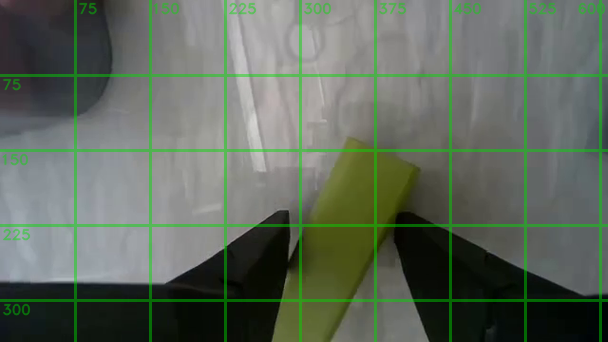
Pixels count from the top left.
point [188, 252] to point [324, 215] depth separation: 2 cm.
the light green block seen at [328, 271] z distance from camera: 10 cm.
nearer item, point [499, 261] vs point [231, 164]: Point [499, 261].
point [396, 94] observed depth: 10 cm.
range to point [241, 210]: 11 cm.
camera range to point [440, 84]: 10 cm.
